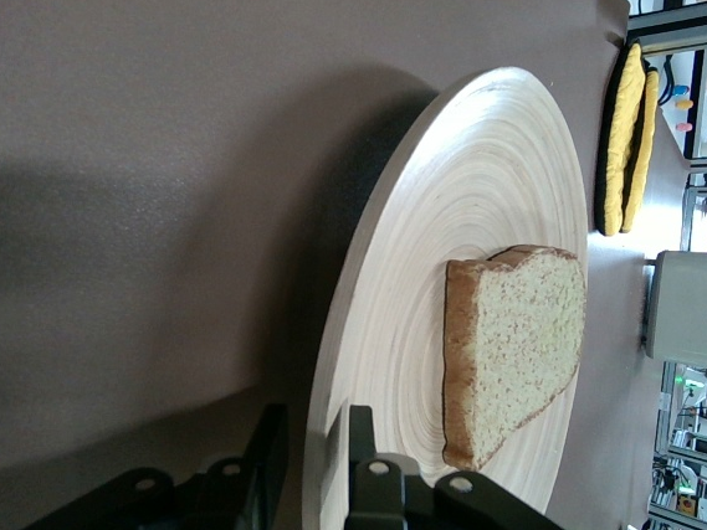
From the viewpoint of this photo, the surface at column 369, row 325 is 7.3 inches away.
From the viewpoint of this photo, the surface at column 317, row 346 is 7.9 inches away.
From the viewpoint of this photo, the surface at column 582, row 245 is 13.7 inches away.
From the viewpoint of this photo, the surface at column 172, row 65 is 5.5 inches away.
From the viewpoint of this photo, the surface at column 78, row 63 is 4.7 inches away.
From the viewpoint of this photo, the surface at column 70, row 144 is 4.7 inches away.
